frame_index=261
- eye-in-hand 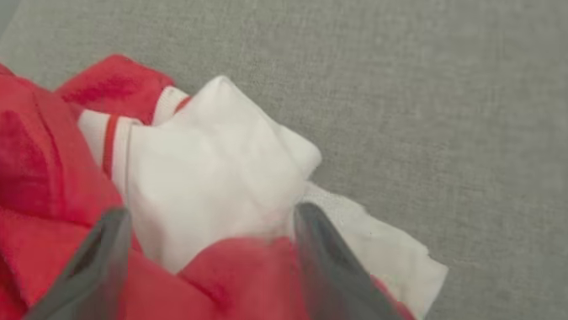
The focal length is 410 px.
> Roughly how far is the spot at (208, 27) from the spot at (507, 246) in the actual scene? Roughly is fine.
roughly 167 millimeters
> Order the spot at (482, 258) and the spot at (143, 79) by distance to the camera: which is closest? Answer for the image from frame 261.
The spot at (482, 258).
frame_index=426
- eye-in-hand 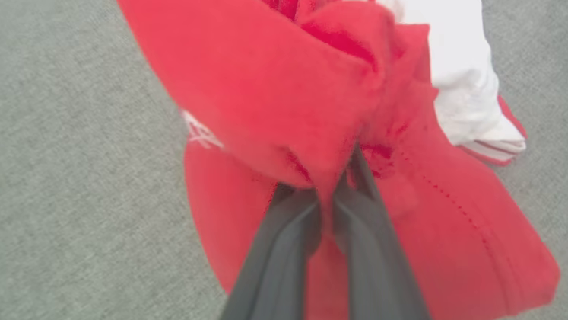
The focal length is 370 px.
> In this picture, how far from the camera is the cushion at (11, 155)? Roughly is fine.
That's 218 millimeters.
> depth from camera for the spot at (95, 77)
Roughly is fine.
Around 233 millimeters.
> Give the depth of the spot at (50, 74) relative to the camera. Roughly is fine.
237 millimeters.
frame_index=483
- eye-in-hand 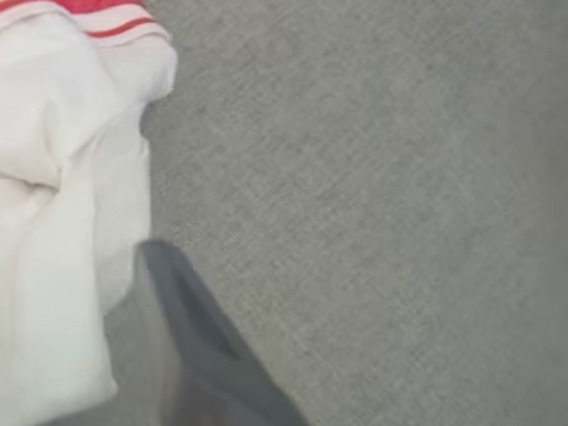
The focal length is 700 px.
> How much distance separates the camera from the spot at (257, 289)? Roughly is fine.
Maybe 218 millimeters.
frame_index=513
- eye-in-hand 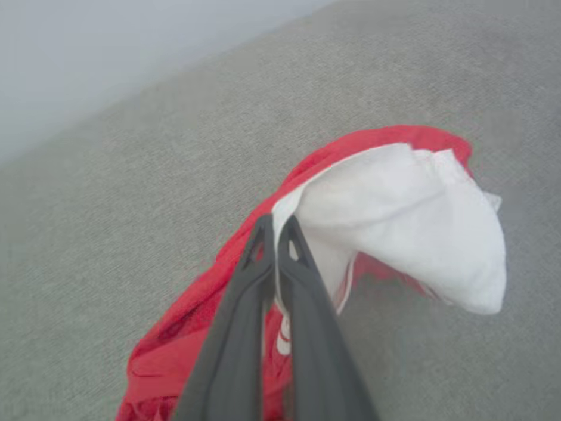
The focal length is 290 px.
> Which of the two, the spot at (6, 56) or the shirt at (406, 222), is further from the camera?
The more distant is the spot at (6, 56).
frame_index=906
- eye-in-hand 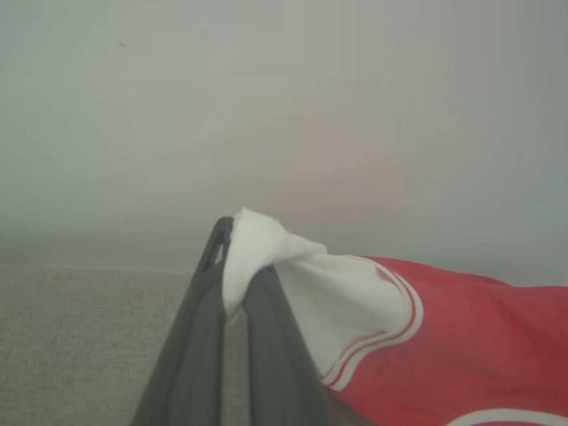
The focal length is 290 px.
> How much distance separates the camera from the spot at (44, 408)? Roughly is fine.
About 151 millimeters from the camera.
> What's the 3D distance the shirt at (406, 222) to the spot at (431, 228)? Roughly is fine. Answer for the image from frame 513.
It's about 11 millimeters.
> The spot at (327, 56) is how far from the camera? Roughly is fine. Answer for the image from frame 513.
Somewhere near 333 millimeters.
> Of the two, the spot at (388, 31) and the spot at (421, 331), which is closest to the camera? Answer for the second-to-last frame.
That's the spot at (421, 331).
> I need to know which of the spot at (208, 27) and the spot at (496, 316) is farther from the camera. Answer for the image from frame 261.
The spot at (208, 27) is the more distant one.
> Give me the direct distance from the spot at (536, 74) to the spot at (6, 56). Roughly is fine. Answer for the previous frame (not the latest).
Estimated: 668 millimeters.
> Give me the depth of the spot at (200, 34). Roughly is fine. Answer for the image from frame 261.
Estimated at 213 millimeters.
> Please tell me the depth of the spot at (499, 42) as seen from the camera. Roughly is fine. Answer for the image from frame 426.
It's 221 millimeters away.
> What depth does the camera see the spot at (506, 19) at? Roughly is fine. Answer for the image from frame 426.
I'd say 227 millimeters.
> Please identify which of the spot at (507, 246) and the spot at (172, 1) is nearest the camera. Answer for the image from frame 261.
Closer: the spot at (507, 246)
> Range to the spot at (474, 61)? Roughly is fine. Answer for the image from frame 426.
Roughly 143 millimeters.
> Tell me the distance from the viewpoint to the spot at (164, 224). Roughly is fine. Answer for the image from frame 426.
I'd estimate 197 millimeters.
